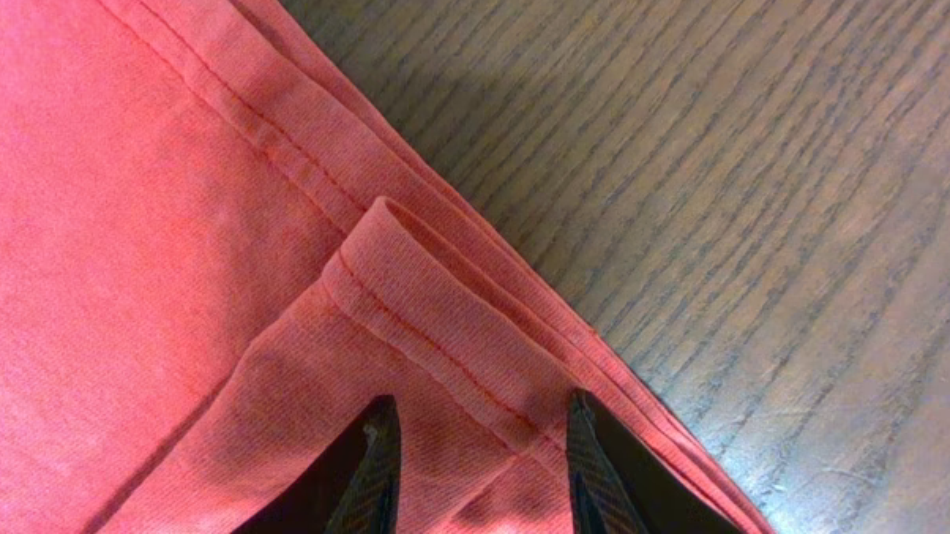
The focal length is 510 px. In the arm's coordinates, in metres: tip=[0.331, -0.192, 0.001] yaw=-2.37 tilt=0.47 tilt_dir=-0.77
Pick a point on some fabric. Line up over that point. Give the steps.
Fabric: at (243, 274)
Going straight down, the gripper lands at: (479, 423)
Error right in the picture ≈ -0.049 m
Error up in the picture ≈ 0.030 m
Picture right, in the arm's axes = (cos(yaw), sin(yaw)) = (cos(-2.37), sin(-2.37)) = (-0.717, -0.697)
Picture up, in the arm's axes = (-sin(yaw), cos(yaw)) = (0.697, -0.717)
Move = error right * picture right + error up * picture up = -0.049 * (-0.717, -0.697) + 0.030 * (0.697, -0.717) = (0.056, 0.013) m
Target = tip + move = (0.331, -0.192) + (0.056, 0.013) = (0.387, -0.179) m
Distance to move = sqrt(0.056^2 + 0.013^2) = 0.057 m
Lined up before moving (within 0.02 m)? 0.057 >= 0.02, so no
